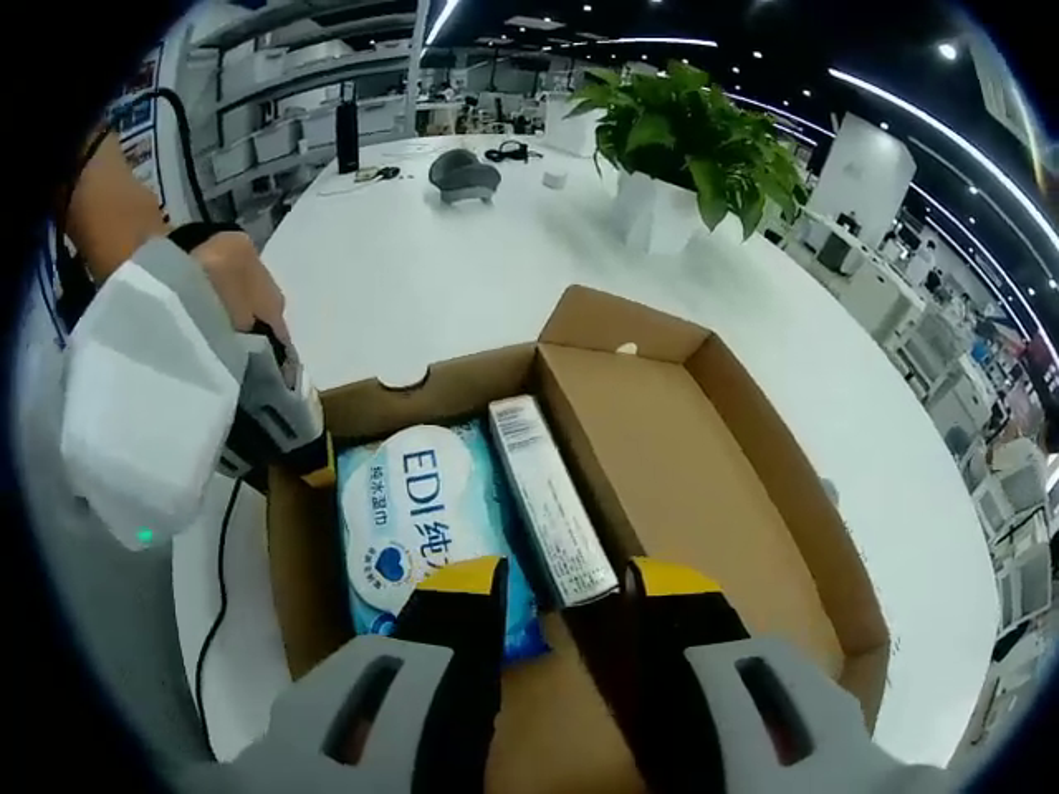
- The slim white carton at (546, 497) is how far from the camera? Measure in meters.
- roughly 0.162 m
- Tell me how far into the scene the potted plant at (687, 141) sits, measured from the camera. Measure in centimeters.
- roughly 33.4 cm
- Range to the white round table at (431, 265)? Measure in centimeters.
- roughly 38.9 cm
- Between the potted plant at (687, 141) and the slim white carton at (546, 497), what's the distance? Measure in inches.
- roughly 18.0 in
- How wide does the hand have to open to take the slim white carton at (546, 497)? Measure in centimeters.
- roughly 2.9 cm
